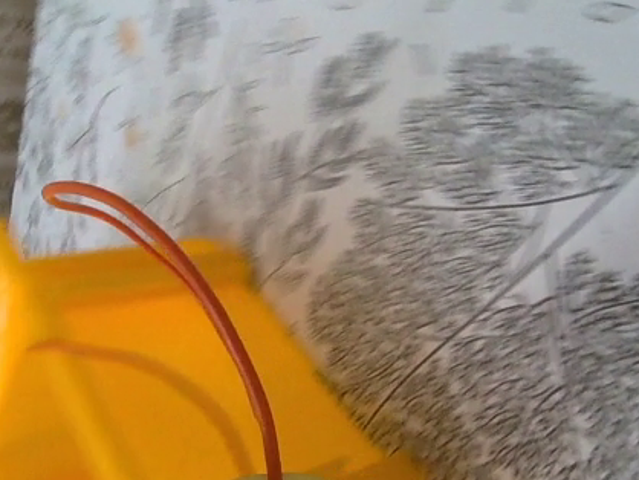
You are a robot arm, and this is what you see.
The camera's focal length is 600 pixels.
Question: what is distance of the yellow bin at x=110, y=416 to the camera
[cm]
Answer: 13.2 cm

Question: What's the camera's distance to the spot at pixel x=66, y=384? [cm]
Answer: 13.7 cm

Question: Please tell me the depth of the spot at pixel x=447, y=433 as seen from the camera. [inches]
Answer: 6.0 in

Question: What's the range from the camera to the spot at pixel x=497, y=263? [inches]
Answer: 5.4 in

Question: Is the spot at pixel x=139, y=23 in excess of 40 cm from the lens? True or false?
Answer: false

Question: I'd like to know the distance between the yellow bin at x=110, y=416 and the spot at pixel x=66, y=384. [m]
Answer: 0.015 m

